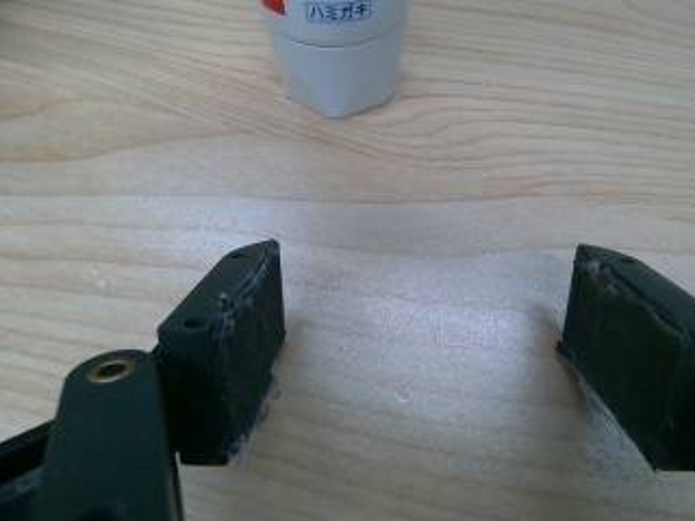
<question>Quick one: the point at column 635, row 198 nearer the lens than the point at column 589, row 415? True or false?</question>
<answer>false</answer>
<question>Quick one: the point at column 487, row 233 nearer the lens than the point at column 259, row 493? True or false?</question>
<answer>false</answer>
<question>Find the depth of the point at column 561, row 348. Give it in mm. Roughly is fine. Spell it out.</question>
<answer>one hundred two millimetres</answer>
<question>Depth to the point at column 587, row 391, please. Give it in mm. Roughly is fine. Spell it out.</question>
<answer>ninety-seven millimetres</answer>
